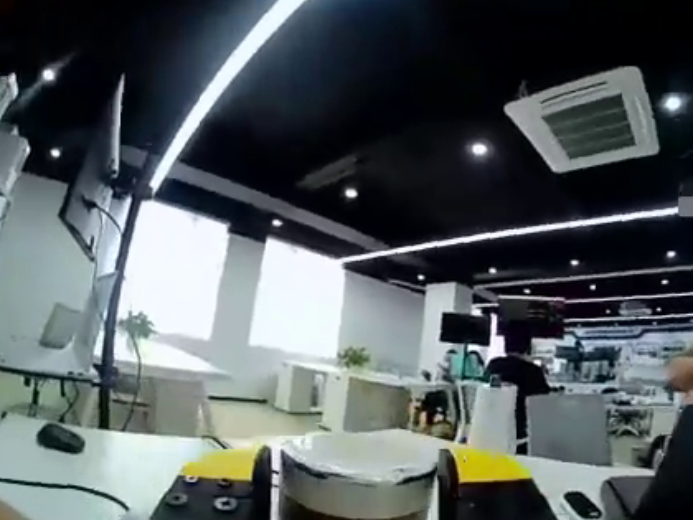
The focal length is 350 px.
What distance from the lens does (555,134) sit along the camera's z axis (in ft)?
6.821

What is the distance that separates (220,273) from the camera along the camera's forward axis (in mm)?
4835

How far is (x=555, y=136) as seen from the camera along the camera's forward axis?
209.8 centimetres

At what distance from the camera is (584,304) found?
17.497ft

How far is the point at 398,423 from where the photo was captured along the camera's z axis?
12.943 feet

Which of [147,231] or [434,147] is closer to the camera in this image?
[434,147]

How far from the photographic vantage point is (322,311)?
232.00 inches

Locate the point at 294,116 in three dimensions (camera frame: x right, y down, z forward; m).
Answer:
(-0.477, -1.333, 3.003)

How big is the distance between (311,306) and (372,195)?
233.5 cm

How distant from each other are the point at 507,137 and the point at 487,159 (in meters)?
0.393

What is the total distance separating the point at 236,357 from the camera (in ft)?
15.355

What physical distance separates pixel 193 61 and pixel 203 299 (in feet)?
10.605

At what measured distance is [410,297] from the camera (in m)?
6.978

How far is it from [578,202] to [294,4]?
11.387 feet

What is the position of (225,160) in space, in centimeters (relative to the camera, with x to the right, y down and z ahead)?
(-141.9, -118.6, 381.8)

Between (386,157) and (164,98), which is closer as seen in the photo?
(164,98)

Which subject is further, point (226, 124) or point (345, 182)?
point (345, 182)

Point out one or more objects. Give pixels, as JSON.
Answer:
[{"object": "silvery cup lid", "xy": [357, 476]}]
